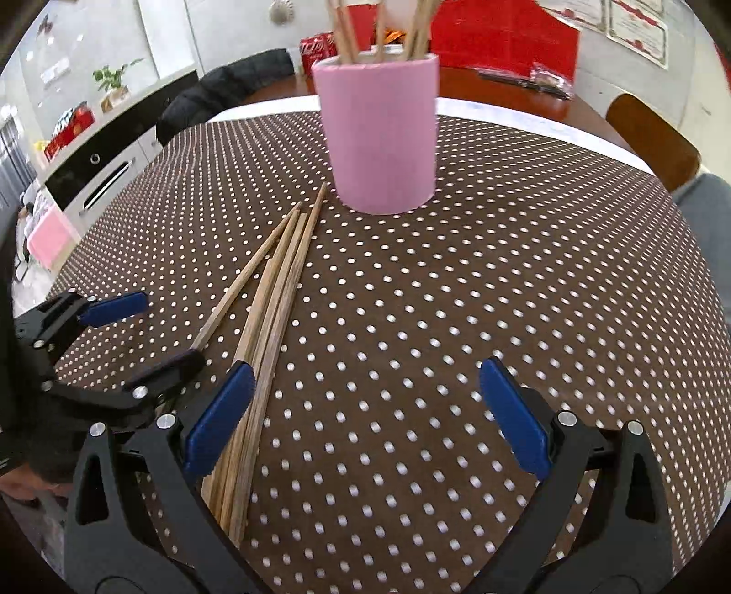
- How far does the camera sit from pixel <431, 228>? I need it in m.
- 0.187 m
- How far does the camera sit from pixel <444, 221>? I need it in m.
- 0.190 m
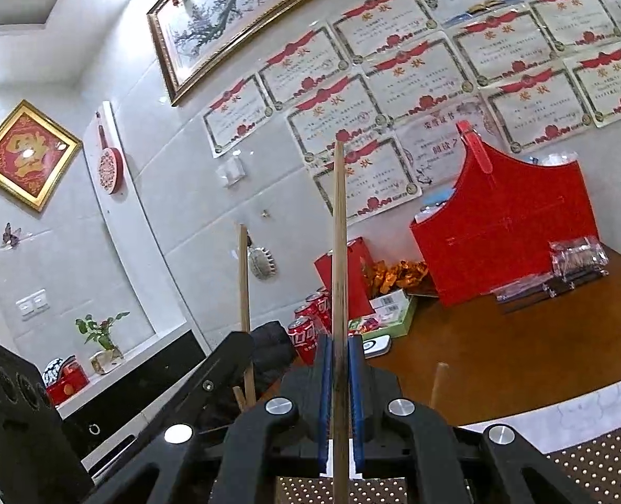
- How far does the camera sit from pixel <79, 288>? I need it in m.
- 1.237 m
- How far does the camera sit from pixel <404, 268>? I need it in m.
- 0.800 m
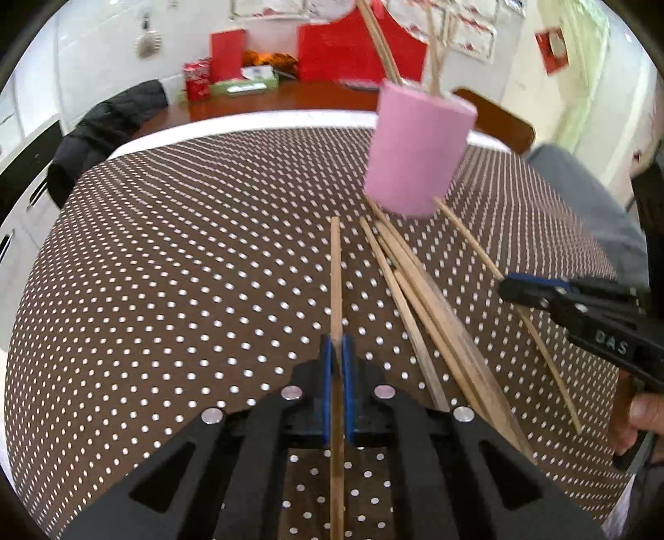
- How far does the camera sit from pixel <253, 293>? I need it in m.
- 0.154 m
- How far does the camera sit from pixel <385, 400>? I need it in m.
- 0.074 m
